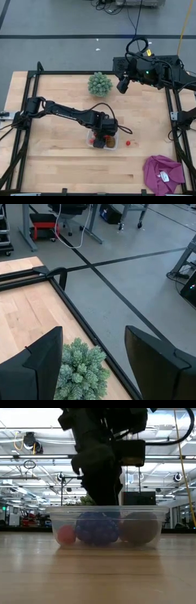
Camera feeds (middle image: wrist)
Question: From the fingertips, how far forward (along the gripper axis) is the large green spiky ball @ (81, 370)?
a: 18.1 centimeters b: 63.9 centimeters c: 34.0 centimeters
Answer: a

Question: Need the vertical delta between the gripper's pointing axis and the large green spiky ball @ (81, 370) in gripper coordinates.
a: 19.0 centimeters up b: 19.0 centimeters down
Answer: b

